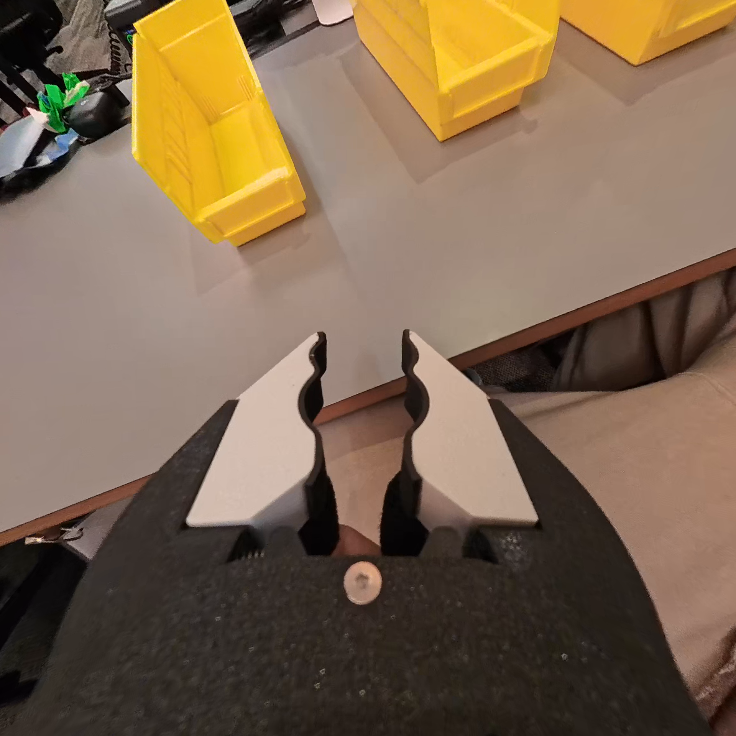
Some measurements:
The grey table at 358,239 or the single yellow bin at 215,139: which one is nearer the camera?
Measured from the camera, the closer of the grey table at 358,239 and the single yellow bin at 215,139 is the grey table.
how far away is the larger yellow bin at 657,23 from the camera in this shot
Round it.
Along the camera's viewing axis, the larger yellow bin at 657,23 is 24 cm out.
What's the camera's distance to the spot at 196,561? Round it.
The camera sees the spot at 196,561 at a depth of 6 cm.
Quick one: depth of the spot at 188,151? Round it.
From the lens, the spot at 188,151 is about 31 cm away.
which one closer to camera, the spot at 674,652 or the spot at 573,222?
When the spot at 674,652 and the spot at 573,222 are compared by distance to the camera, the closer is the spot at 674,652.
